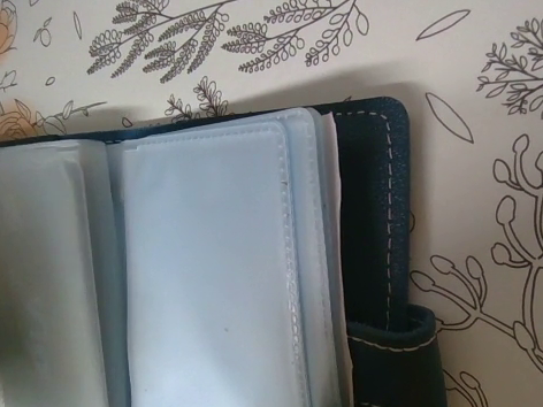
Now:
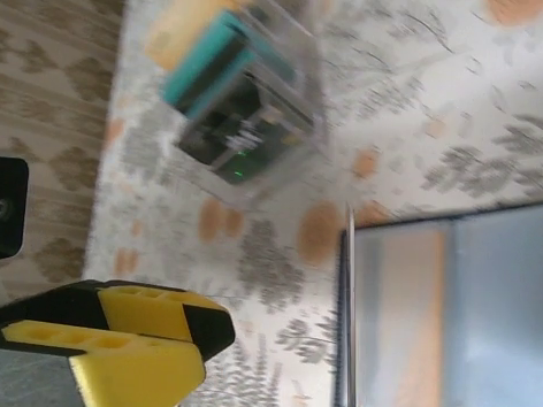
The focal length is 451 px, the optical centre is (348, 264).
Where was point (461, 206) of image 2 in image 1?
[148, 100]
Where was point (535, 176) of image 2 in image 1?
[254, 37]
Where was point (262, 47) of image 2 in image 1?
out of view
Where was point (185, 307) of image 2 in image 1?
moved
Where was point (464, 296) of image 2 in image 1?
[149, 258]
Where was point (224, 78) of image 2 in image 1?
out of view
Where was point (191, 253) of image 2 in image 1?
out of view
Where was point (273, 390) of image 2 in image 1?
out of view
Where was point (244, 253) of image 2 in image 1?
out of view
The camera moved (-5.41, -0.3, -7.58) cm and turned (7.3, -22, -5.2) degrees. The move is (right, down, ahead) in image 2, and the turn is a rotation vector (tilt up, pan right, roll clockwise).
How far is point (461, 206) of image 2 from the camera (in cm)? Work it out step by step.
In image 1: (148, 100)
Lens distortion: small
With the camera's turn undone = (148, 100) rotated by (-7.3, 22, 5.2) degrees = (348, 165)
Shift in x = 348 - 461 = -113 px
Pixels from centre = 348 - 348 = 0 px
Depth = (focal length * move right - pixels from centre * move ahead) / shift = (451 * (-5.41) - 0 * (-7.58)) / (-113) = (-2439.91 - 0) / (-113) = -2439.91 / (-113) = 21.6 cm
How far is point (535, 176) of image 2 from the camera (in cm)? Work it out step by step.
In image 1: (254, 37)
Lens distortion: small
With the camera's turn undone = (254, 37) rotated by (-7.3, 22, 5.2) degrees = (447, 106)
Shift in x = 447 - 535 = -88 px
Pixels from centre = 447 - 348 = 99 px
Depth = (focal length * move right - pixels from centre * move ahead) / shift = (451 * (-5.41) - 99 * (-7.58)) / (-88) = (-2439.91 - (-750.42)) / (-88) = -1689.49 / (-88) = 19.2 cm
